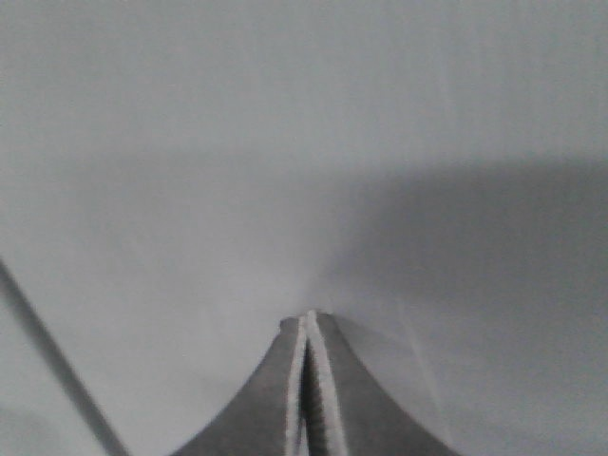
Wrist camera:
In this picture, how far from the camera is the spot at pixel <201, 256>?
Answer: About 0.148 m from the camera.
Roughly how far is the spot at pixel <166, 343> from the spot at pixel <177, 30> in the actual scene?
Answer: I'd say 0.118 m.
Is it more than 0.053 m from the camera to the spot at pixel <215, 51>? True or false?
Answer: true
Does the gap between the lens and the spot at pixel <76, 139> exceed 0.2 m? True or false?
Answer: false
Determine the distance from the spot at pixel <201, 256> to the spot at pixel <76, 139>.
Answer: Roughly 0.053 m in a straight line.
